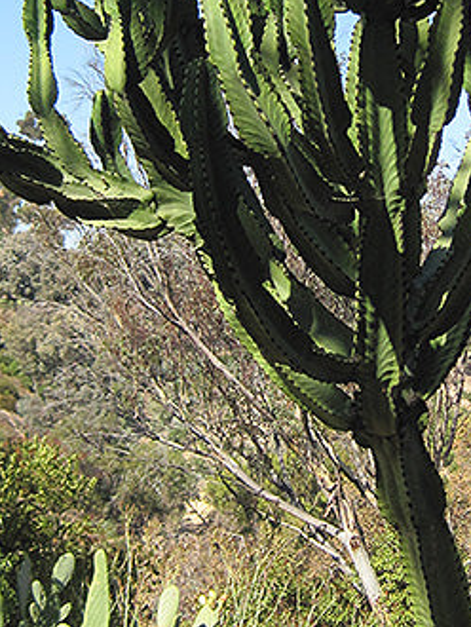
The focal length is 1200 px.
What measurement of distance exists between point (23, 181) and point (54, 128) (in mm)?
297

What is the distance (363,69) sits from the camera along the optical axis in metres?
2.62

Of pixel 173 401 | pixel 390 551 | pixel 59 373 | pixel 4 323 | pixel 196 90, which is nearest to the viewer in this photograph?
pixel 196 90

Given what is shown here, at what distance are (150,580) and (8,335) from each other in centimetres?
2164

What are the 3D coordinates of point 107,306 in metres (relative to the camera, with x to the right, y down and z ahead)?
(-1.14, -0.07, 10.97)

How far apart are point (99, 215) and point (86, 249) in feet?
25.2

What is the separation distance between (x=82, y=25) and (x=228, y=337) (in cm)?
670

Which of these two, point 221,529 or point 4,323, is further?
point 4,323

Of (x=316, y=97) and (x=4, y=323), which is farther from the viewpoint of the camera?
(x=4, y=323)

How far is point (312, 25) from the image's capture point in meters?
2.70

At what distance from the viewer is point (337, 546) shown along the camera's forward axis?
9.52 metres

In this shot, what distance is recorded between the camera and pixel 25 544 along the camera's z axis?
30.3 feet

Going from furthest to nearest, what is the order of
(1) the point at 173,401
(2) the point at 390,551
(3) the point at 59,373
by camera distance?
(3) the point at 59,373
(1) the point at 173,401
(2) the point at 390,551

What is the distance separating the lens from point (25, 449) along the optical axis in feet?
31.9

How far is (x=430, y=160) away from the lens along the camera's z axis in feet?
9.11

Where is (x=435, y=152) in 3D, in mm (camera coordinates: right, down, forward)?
(482, -387, 2838)

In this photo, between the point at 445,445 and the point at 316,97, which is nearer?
the point at 316,97

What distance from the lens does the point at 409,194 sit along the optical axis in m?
2.69

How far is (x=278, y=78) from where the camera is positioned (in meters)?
3.01

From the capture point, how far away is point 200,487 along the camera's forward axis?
44.6 ft

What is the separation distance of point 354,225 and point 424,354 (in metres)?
0.36

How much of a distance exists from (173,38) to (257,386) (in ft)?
23.5

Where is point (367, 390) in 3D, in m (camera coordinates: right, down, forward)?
(0.30, 0.18, 2.75)
